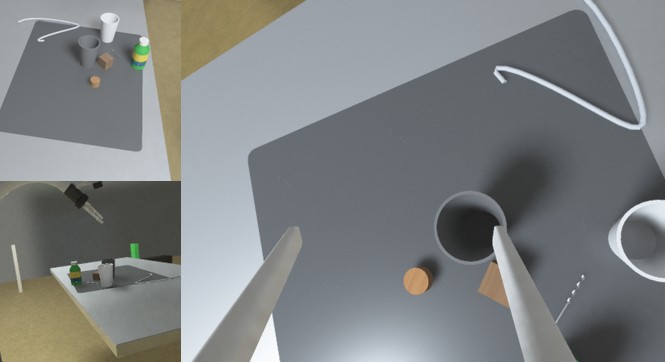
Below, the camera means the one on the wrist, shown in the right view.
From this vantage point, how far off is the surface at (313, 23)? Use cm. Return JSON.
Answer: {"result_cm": 54.8}
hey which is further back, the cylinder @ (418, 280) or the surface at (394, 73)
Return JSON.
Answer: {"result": "surface at (394, 73)"}
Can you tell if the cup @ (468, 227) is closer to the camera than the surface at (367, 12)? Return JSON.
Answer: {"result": true}
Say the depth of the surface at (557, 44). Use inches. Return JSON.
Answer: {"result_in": 16.7}
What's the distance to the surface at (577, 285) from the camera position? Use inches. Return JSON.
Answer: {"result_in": 14.7}
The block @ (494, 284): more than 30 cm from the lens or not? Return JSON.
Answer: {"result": true}
